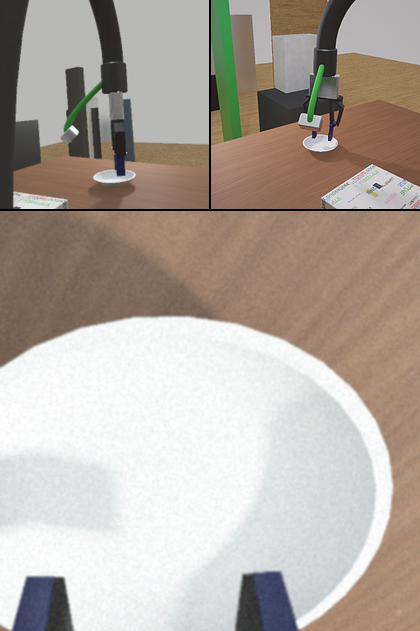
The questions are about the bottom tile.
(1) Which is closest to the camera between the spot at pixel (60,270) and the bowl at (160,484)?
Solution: the spot at pixel (60,270)
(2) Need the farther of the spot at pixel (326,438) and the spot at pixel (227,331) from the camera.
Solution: the spot at pixel (326,438)
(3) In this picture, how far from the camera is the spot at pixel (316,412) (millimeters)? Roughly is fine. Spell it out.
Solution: one hundred seventeen millimetres
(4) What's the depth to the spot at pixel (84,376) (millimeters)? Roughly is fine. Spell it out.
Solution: one hundred twelve millimetres
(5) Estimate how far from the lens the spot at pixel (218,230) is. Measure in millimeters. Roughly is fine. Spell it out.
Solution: one hundred nine millimetres
